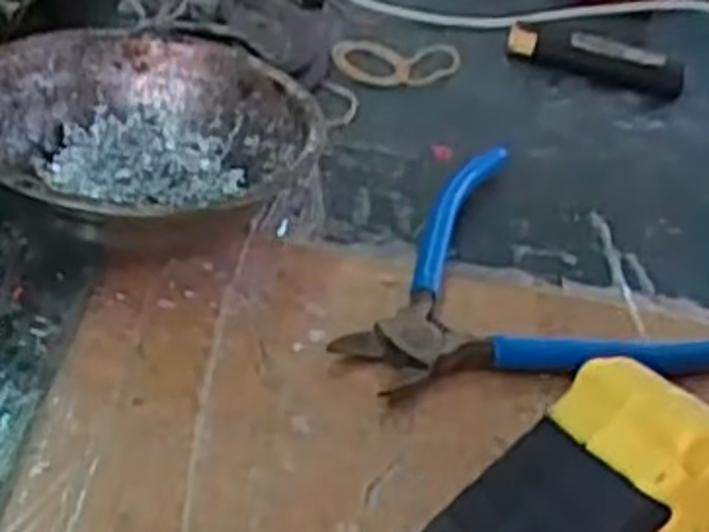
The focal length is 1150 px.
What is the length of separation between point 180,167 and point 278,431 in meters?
0.125

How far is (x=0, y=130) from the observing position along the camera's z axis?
0.411 meters

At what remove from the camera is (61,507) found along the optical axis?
0.999 ft

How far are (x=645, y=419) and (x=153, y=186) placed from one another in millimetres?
276

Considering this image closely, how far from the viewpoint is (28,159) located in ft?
1.370

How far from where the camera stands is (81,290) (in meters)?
0.376

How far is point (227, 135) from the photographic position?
44.3 centimetres

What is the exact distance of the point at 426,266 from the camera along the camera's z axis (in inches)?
16.01

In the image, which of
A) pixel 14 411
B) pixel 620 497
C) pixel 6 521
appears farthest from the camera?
pixel 14 411

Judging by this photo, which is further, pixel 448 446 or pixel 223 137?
pixel 223 137

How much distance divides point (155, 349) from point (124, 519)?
0.225 feet

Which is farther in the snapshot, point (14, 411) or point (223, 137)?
point (223, 137)

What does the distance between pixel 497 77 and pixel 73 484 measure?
31.6 cm

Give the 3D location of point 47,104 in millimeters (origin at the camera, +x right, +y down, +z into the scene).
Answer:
(-116, -61, 432)

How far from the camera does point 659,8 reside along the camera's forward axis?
0.607 metres

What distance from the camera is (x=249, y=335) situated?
374 millimetres

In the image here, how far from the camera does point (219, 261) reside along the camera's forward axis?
401mm

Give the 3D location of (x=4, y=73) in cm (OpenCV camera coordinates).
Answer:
(-12.8, -7.1, 41.6)

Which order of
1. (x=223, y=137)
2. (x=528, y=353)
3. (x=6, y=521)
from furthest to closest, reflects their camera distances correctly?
(x=223, y=137) > (x=528, y=353) > (x=6, y=521)

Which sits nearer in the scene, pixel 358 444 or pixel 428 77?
pixel 358 444

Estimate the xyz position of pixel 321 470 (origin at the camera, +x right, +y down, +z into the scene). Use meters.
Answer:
(-0.010, 0.060, 0.335)

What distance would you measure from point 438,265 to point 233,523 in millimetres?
132

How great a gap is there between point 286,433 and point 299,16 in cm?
25.9
